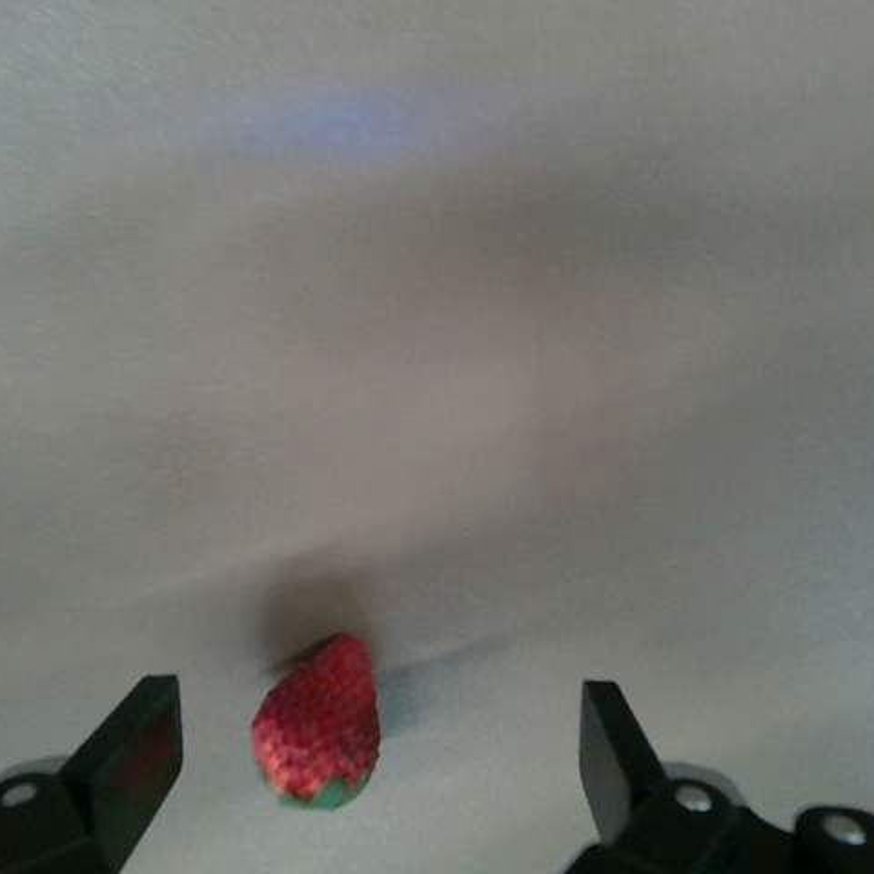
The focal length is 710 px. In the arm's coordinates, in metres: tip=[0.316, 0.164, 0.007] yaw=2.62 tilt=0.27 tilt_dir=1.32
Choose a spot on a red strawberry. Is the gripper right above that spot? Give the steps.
Red strawberry: pixel (314, 727)
Spot straight below the gripper: (385, 641)
Offset right in the image ~ -0.018 m
Offset up in the image ~ -0.008 m
Image right, in the arm's axes = (cos(yaw), sin(yaw)) = (cos(2.62), sin(2.62)) = (-0.867, 0.498)
Image up, in the arm's axes = (-sin(yaw), cos(yaw)) = (-0.498, -0.867)
Move = offset right * image right + offset up * image up = -0.018 * (-0.867, 0.498) + (-0.008) * (-0.498, -0.867) = (0.020, -0.002) m
Target = tip + move = (0.316, 0.164) + (0.020, -0.002) = (0.336, 0.162) m
Length of the move = sqrt(0.020**2 + (-0.002)**2) = 0.02010 m
Lined up (within 0.02 m)? 0.02010 >= 0.02, so no
